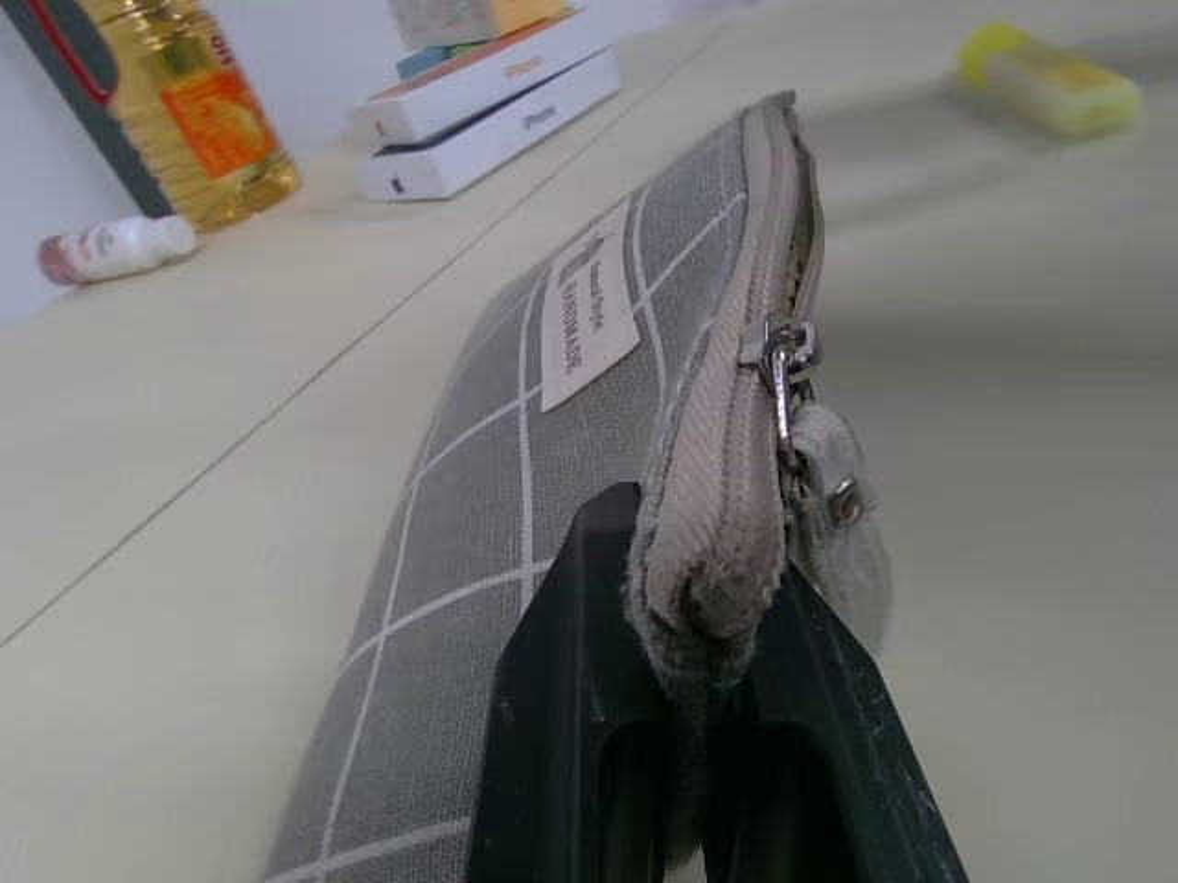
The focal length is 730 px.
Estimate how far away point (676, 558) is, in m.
0.062
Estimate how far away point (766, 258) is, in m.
0.103
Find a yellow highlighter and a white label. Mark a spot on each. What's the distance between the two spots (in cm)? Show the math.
Yellow highlighter: at (1064, 92), depth: about 26.2 cm
White label: at (586, 322), depth: about 15.2 cm
Offset in the image plane: about 20.2 cm
Depth offset = 26.2 - 15.2 = 11.0 cm
Straight-line distance = sqrt(offset in the image plane^2 + depth offset^2) = sqrt(20.2^2 + 11.0^2) = 23.0 cm
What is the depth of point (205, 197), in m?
0.545
